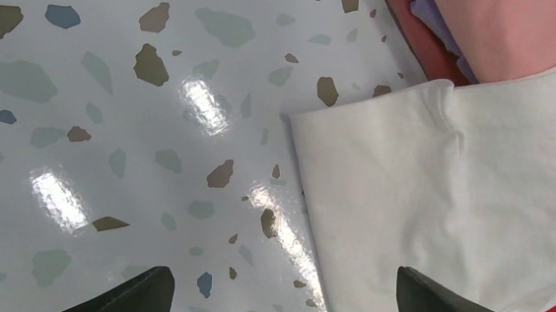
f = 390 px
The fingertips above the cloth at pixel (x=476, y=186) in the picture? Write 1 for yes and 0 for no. 0
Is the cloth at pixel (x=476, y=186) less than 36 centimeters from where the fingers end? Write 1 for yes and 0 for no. 1
